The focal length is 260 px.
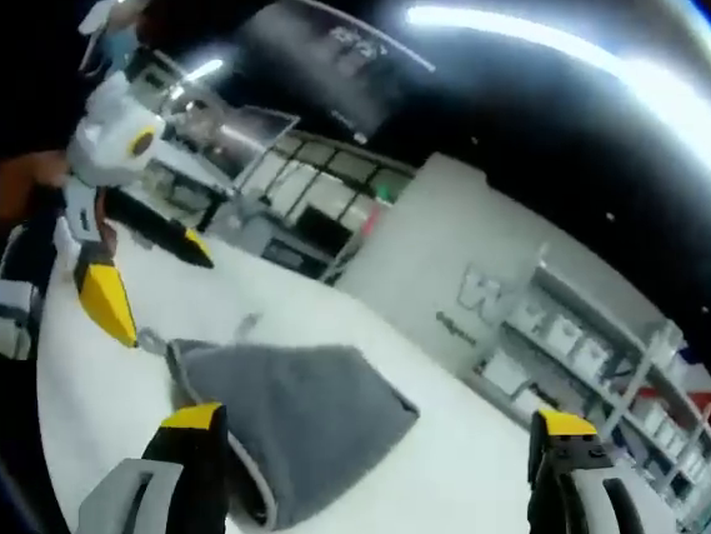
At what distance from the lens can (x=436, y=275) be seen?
9.105 ft

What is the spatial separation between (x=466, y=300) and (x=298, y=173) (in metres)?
3.74

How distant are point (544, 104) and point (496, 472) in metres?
2.53

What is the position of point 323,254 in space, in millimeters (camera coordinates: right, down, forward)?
(-339, -132, 2772)

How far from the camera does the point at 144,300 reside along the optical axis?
232mm

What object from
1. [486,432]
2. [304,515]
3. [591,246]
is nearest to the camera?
[304,515]

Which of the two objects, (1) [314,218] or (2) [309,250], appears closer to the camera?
(2) [309,250]

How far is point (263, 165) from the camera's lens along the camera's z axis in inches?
204.96

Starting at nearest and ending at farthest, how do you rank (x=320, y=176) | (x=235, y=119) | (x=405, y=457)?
(x=405, y=457), (x=235, y=119), (x=320, y=176)

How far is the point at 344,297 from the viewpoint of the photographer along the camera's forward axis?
116.0 cm

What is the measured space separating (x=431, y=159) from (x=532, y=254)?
5.525ft

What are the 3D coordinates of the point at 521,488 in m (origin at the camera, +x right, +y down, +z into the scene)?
(0.315, 0.419, 0.297)

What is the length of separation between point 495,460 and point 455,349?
228.5cm

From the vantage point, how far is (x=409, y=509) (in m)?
0.17

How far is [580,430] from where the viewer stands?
0.06 metres

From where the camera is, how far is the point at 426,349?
262.4 cm

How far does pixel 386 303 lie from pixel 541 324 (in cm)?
164.4

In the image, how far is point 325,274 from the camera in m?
2.94

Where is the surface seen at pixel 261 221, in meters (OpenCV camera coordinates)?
(-0.831, -0.408, 2.238)

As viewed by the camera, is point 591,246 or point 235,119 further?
point 591,246

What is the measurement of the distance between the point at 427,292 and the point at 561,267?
156.5cm

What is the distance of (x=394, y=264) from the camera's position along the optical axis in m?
2.96
